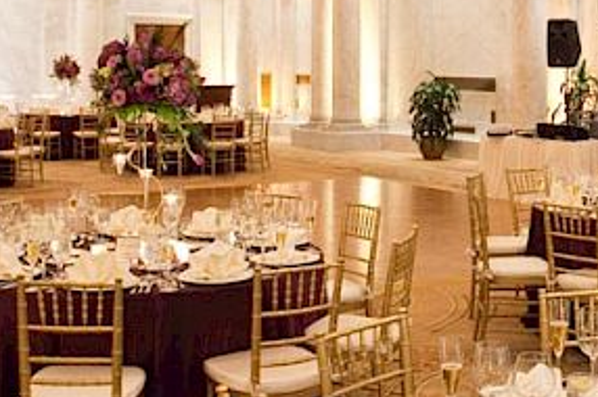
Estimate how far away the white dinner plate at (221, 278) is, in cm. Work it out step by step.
Edges: (178, 277), (252, 275)
Physical size ≈ 31.8 cm
Size in the image = √((252 - 178)² + (277 - 275)²) = 74 px
Focal length ≈ 1070 px
Depth = focal length × physical size / size in the image = 1070 × 31.8 / 74 = 459.8 cm
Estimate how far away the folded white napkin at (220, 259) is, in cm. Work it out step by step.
Edges: (182, 272), (249, 272)
Physical size ≈ 28.9 cm
Size in the image = 249 - 182 = 67 px
Depth = focal length × physical size / size in the image = 1070 × 28.9 / 67 = 461.5 cm
